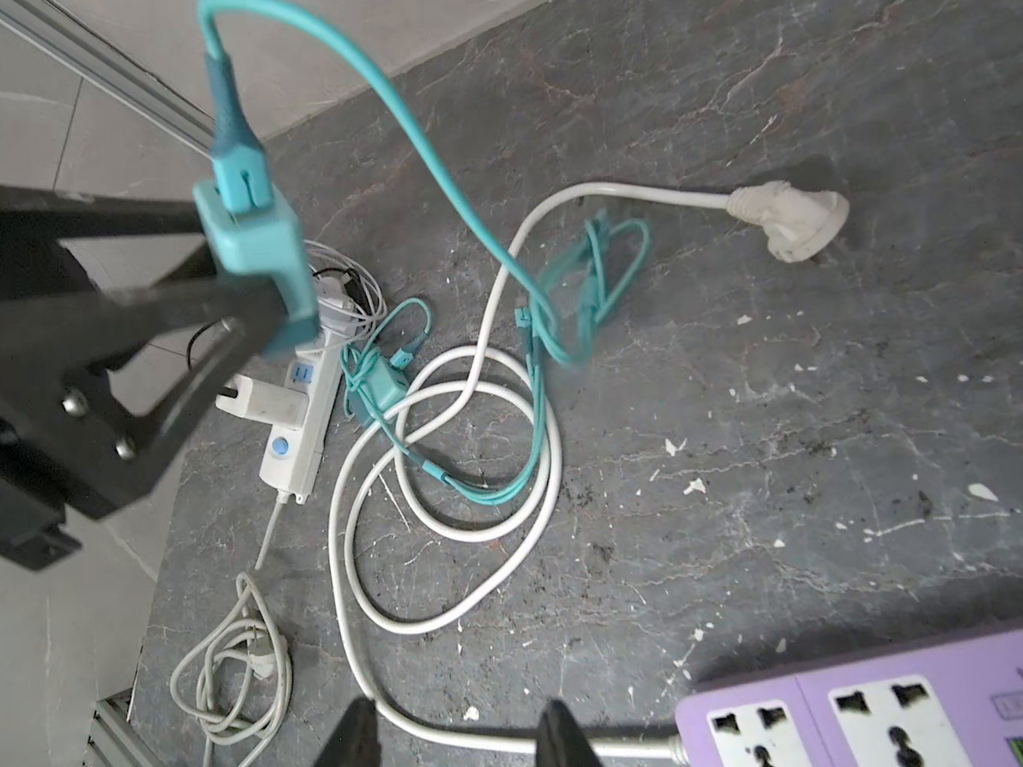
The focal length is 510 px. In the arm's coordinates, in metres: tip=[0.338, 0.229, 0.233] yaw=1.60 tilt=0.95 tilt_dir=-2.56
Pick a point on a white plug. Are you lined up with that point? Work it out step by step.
White plug: pixel (793, 219)
Where the gripper would land if it went straight down: (704, 637)
Offset right in the image ≈ 0.073 m
Offset up in the image ≈ 0.180 m
Image right, in the arm's axes = (cos(yaw), sin(yaw)) = (cos(1.60), sin(1.60)) = (-0.029, 1.000)
Image up, in the arm's axes = (-sin(yaw), cos(yaw)) = (-1.000, -0.029)
Move = offset right × image right + offset up × image up = 0.073 × (-0.029, 1.000) + 0.180 × (-1.000, -0.029) = (-0.182, 0.068) m
Target = tip + move = (0.338, 0.229) + (-0.182, 0.068) = (0.156, 0.297) m
Distance to move = √((-0.182)² + 0.068²) = 0.194 m
Lined up (within 0.02 m)? 0.194 ≥ 0.02, so no
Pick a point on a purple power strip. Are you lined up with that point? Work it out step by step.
Purple power strip: pixel (941, 738)
Where the gripper would land if it went straight down: (704, 637)
Offset right in the image ≈ 0.083 m
Offset up in the image ≈ -0.027 m
Image right, in the arm's axes = (cos(yaw), sin(yaw)) = (cos(1.60), sin(1.60)) = (-0.029, 1.000)
Image up, in the arm's axes = (-sin(yaw), cos(yaw)) = (-1.000, -0.029)
Move = offset right × image right + offset up × image up = 0.083 × (-0.029, 1.000) + (-0.027) × (-1.000, -0.029) = (0.025, 0.084) m
Target = tip + move = (0.338, 0.229) + (0.025, 0.084) = (0.363, 0.313) m
Distance to move = √(0.025² + 0.084²) = 0.088 m
Lined up (within 0.02 m)? 0.088 ≥ 0.02, so no
